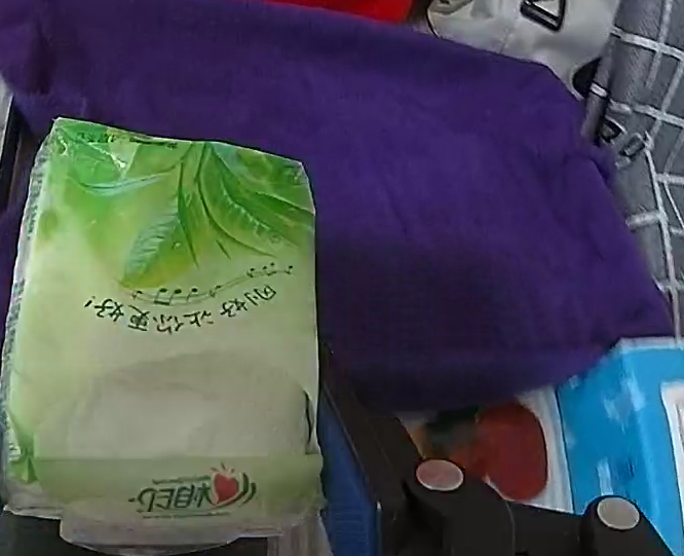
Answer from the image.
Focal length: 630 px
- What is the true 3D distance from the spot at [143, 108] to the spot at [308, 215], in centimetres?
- About 20.2 cm
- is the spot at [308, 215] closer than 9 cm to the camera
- No
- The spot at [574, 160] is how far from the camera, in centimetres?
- About 36.9 cm
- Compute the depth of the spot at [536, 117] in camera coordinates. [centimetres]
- About 38.6 cm
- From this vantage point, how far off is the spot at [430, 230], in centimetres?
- About 32.6 cm
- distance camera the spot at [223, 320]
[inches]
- About 4.1 in
